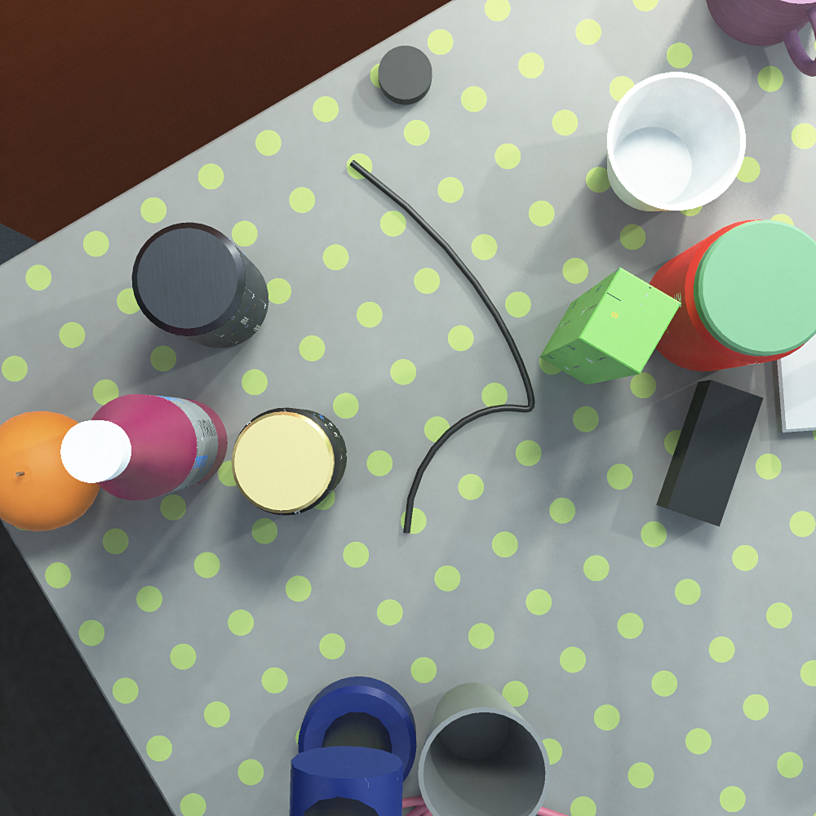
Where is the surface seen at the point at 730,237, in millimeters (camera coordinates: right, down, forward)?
(180, -95, 651)

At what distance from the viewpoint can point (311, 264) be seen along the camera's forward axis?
2.612 ft

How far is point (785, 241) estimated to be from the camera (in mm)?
651

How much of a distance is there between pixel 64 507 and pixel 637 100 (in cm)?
44.4

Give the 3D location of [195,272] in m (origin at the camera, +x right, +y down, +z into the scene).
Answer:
(-0.123, -0.078, 0.674)

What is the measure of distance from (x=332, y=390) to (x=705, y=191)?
0.28 metres

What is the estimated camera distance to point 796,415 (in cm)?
78.0

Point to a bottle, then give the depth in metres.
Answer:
(146, 446), 0.612 metres

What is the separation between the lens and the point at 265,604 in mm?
793

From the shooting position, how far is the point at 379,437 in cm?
79.5

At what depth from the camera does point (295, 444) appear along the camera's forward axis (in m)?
0.68

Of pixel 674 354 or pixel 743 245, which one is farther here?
pixel 674 354

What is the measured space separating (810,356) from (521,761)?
12.90 inches

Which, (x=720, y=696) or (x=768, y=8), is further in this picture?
(x=720, y=696)

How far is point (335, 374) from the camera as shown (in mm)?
795

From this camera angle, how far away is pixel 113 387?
795mm

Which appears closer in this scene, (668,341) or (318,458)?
(318,458)

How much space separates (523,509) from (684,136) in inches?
10.79
